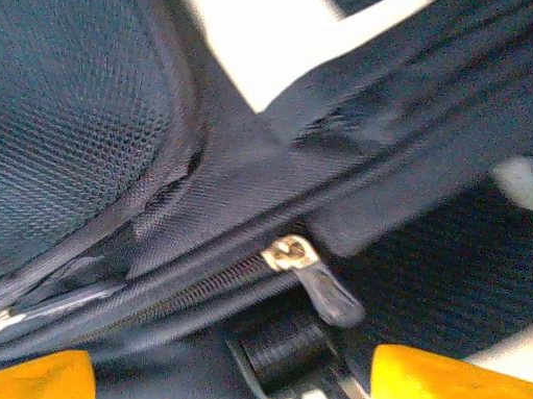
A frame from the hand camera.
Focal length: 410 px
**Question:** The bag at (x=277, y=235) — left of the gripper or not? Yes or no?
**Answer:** No.

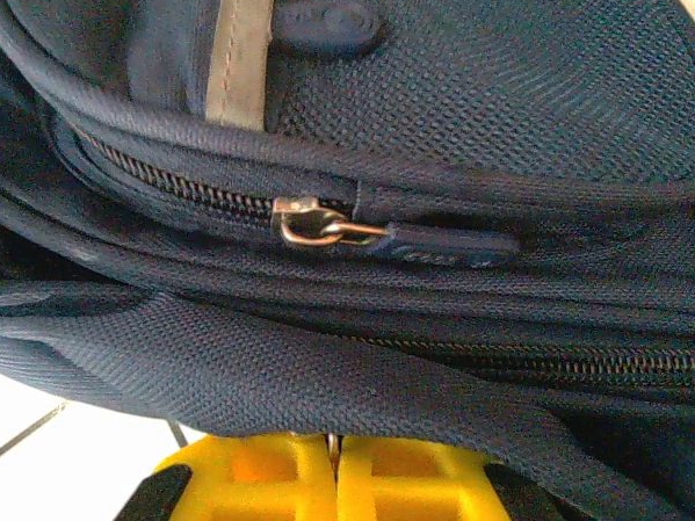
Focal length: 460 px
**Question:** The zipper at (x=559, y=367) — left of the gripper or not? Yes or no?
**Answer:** No.

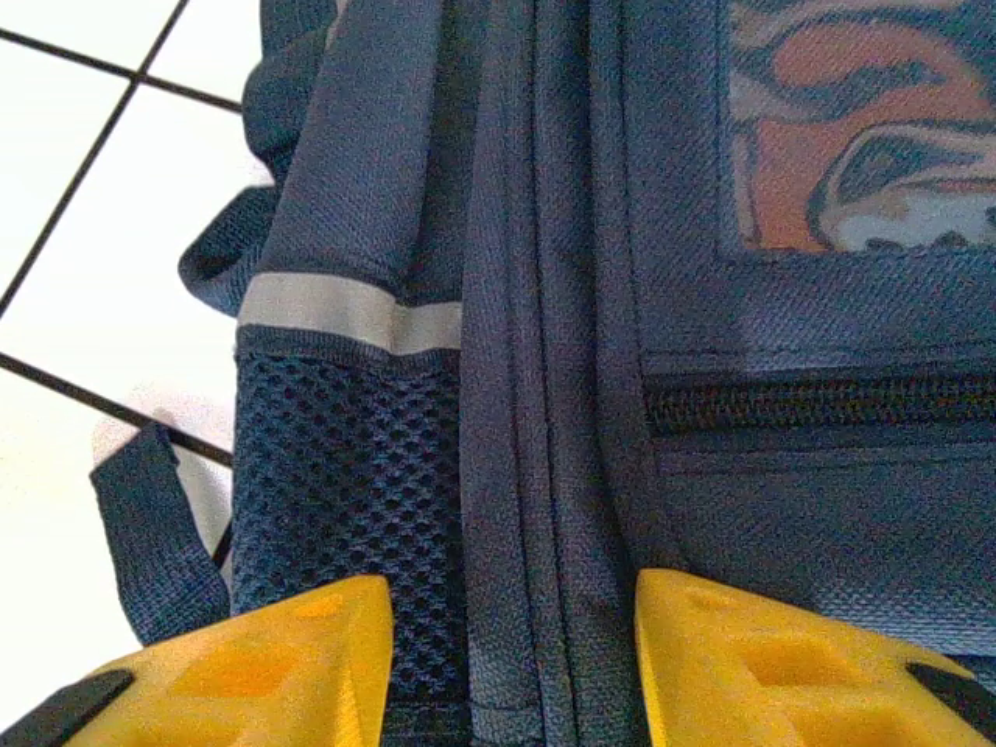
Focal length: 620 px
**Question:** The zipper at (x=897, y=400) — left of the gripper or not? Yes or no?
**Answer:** No.

